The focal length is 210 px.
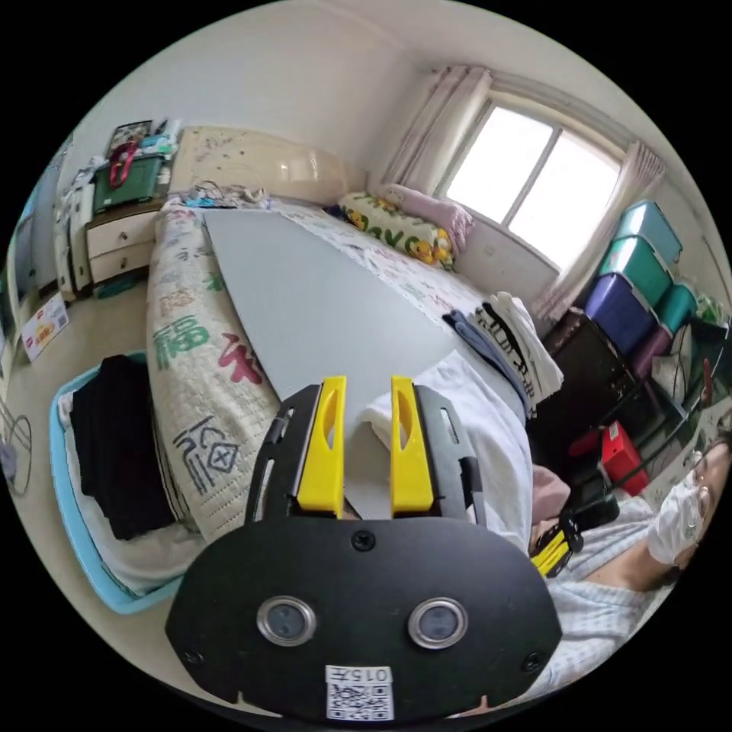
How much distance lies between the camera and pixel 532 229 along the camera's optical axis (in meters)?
1.60

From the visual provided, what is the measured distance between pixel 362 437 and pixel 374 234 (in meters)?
1.96

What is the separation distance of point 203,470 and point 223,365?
0.17m

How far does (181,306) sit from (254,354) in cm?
25.1

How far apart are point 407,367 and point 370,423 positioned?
0.589ft

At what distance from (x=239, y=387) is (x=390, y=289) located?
2.120ft

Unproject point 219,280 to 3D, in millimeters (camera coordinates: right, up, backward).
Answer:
(-404, 252, -465)

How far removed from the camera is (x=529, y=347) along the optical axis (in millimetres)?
657

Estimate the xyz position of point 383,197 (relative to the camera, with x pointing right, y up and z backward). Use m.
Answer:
(0.156, 1.842, -1.793)

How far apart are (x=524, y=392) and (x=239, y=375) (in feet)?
2.76

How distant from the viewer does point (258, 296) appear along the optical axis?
1.447 ft

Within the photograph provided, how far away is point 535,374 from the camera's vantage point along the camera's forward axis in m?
0.66

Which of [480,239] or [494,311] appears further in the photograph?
[480,239]

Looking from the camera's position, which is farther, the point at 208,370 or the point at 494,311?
the point at 494,311

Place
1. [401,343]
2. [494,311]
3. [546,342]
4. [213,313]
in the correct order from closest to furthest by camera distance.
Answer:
[213,313], [401,343], [494,311], [546,342]

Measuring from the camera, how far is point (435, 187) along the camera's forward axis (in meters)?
1.96

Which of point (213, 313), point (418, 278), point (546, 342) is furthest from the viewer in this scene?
point (546, 342)

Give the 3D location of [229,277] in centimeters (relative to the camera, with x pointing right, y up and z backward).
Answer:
(-36.2, 25.4, -45.9)

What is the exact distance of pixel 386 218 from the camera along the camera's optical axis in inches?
64.77

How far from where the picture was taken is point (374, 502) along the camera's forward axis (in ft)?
0.78

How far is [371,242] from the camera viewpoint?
4.640 ft

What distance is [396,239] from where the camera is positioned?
1616 millimetres

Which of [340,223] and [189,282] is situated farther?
[340,223]
